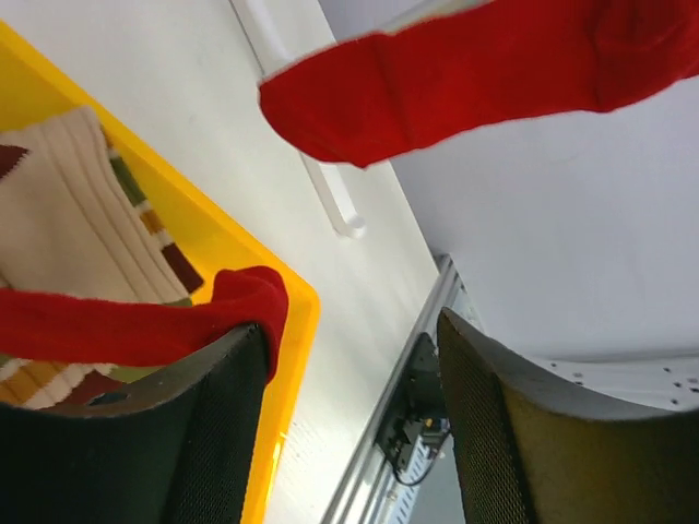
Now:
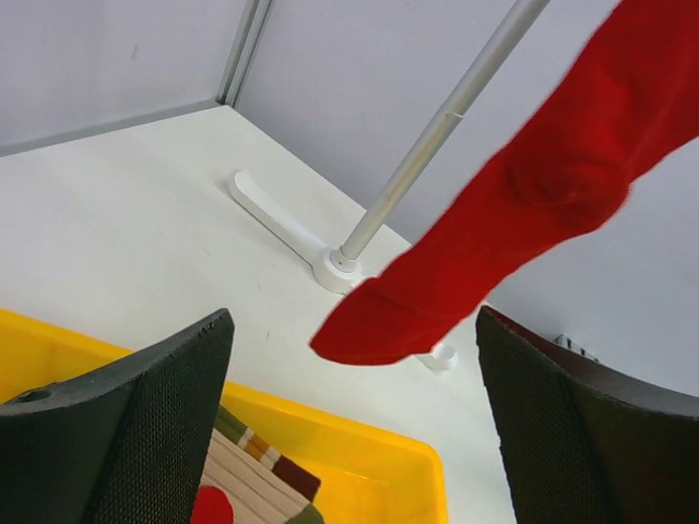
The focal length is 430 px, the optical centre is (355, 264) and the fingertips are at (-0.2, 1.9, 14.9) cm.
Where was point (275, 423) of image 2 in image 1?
[178, 209]
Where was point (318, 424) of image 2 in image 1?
[224, 227]
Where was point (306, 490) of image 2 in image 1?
[188, 284]
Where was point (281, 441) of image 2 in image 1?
[176, 229]
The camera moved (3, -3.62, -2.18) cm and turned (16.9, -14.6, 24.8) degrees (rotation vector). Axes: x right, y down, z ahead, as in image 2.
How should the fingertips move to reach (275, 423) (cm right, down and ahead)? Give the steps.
Same point in image 1: (178, 209)
Lens distortion: small
With the camera's turn undone = (178, 209) rotated by (-16.9, 14.6, -24.8) degrees = (311, 387)
Parallax in x = 311 - 275 = 36 px
Pixels from centre = 311 - 355 = -44 px
Depth = (focal length × move right - pixels from centre × move ahead) / parallax = (430 × 3 - (-44) × (-2.18)) / 36 = (1290 - 95.92) / 36 = 1194.08 / 36 = 33.2 cm
Right of the camera = (x - centre x) × depth / focal length = (275 - 355) × 33.2 / 430 = -6.2 cm
Down from the camera = (y - centre y) × depth / focal length = (423 - 264) × 33.2 / 430 = 12.3 cm
Offset = (right, down, depth) - fingertips = (-6.2, 12.3, 33.2) - (-0.2, 1.9, 14.9) = (-6.0, 10.4, 18.3) cm
If I closed now, would that point be between the fingertips? no
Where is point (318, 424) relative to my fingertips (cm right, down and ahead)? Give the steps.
Same point in image 1: (224, 227)
Lens distortion: small
With the camera's turn undone = (224, 227) rotated by (-16.9, 14.6, -24.8) degrees = (356, 386)
Parallax in x = 356 - 318 = 38 px
Pixels from centre = 356 - 355 = 1 px
Depth = (focal length × move right - pixels from centre × move ahead) / parallax = (430 × 3 - 1 × (-2.18)) / 38 = (1290 - (-2.18)) / 38 = 1292.18 / 38 = 34.0 cm
Right of the camera = (x - centre x) × depth / focal length = (318 - 355) × 34.0 / 430 = -2.9 cm
Down from the camera = (y - centre y) × depth / focal length = (424 - 264) × 34.0 / 430 = 12.7 cm
Offset = (right, down, depth) - fingertips = (-2.9, 12.7, 34.0) - (-0.2, 1.9, 14.9) = (-2.7, 10.8, 19.1) cm
If I closed now, would that point be between the fingertips? no
